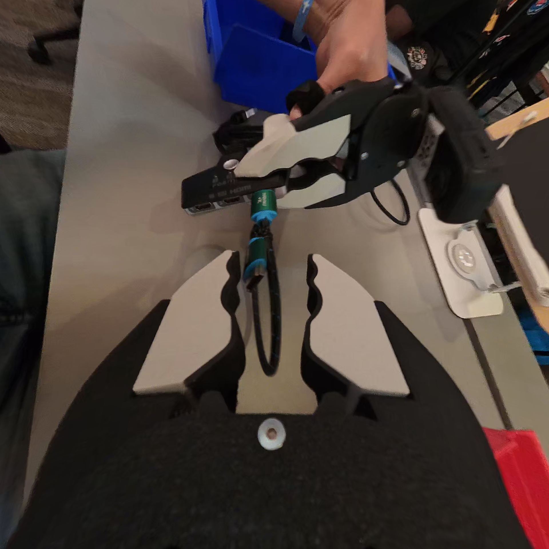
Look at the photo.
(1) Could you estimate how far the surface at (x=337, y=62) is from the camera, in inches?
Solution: Approx. 7.2 inches.
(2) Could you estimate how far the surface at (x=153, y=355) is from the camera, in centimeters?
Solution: Approx. 6.9 centimeters.
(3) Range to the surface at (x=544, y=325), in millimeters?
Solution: Approx. 294 millimeters.
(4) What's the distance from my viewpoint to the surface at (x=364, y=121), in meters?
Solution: Approx. 0.165 meters.
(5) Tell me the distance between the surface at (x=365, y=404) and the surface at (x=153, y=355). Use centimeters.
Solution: Approx. 6.2 centimeters.
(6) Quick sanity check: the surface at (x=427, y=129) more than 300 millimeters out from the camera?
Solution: No.
